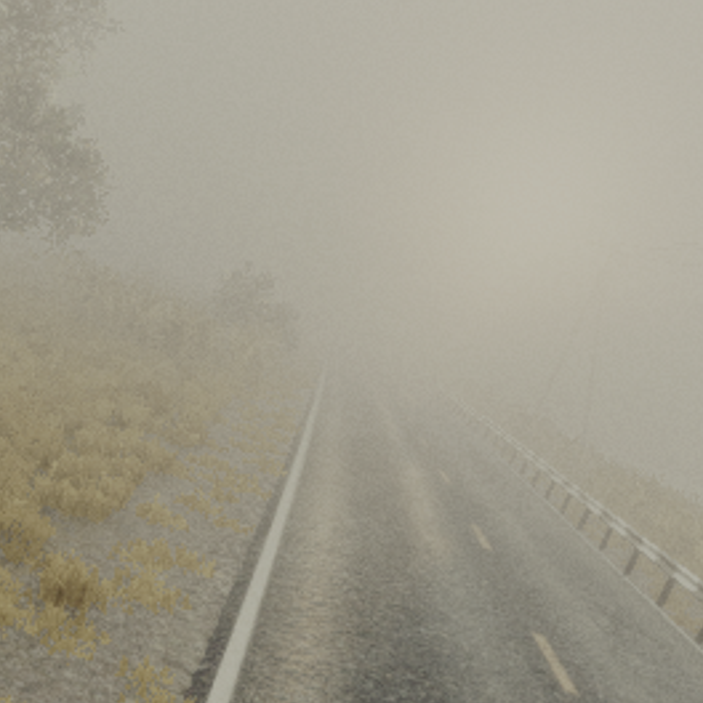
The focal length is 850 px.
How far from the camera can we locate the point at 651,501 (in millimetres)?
25688

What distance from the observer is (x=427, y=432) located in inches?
1205

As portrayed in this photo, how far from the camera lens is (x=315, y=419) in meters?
24.2

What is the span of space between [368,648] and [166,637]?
84.4 inches

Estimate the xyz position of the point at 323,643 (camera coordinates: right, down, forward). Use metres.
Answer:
(-0.27, 2.87, 7.97)

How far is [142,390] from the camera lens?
703 inches

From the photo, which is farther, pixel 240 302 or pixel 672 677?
pixel 240 302

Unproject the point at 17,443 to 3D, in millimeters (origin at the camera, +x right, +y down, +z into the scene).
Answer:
(-4234, 1187, 10481)

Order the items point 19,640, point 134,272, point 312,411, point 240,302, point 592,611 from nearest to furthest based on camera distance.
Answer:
point 19,640, point 592,611, point 312,411, point 240,302, point 134,272

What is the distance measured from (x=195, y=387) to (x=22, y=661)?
1360cm

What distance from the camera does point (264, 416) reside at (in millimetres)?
21725

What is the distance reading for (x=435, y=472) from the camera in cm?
2165

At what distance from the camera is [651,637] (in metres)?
13.1

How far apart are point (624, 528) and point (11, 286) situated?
20.3 metres

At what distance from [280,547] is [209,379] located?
12.6 meters

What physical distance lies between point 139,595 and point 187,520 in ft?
10.6

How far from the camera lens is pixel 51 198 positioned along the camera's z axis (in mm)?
26799

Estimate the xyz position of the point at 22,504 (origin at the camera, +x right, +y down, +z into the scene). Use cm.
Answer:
(-344, 161, 852)

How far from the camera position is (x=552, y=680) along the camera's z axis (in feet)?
30.0

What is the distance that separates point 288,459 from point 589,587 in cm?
635

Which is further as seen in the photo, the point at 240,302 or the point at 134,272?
the point at 134,272

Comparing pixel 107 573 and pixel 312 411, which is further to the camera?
pixel 312 411

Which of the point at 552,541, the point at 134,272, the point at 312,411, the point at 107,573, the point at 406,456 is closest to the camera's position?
the point at 107,573
